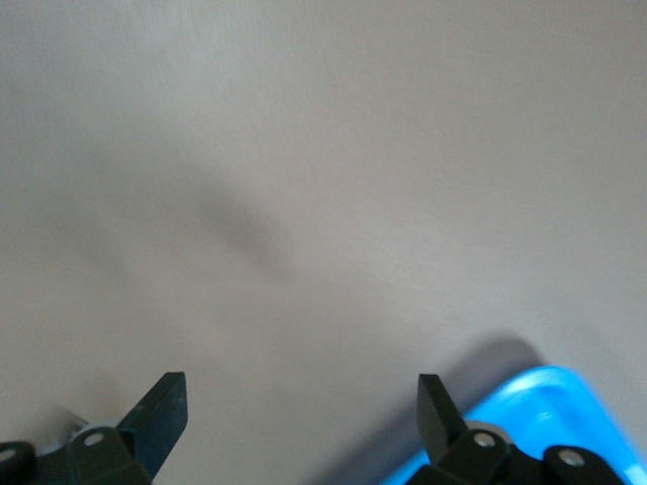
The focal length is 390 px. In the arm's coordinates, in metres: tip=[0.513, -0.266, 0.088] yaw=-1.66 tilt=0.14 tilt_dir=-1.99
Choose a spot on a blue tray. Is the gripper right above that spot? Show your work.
Blue tray: at (547, 414)
Spot straight below the gripper: (291, 321)
Gap right in the picture ≈ 0.190 m
Gap up in the picture ≈ -0.085 m
Picture right, in the arm's axes = (cos(yaw), sin(yaw)) = (cos(-1.66), sin(-1.66)) = (-0.089, -0.996)
Picture up, in the arm's axes = (-sin(yaw), cos(yaw)) = (0.996, -0.089)
Move = gap right * picture right + gap up * picture up = 0.190 * (-0.089, -0.996) + (-0.085) * (0.996, -0.089) = (-0.102, -0.182) m
New position = tip + move = (0.513, -0.266) + (-0.102, -0.182) = (0.411, -0.448) m
Length of the move = sqrt((-0.102)^2 + (-0.182)^2) = 0.209 m
Lined up (within 0.02 m)? 0.209 >= 0.02, so no
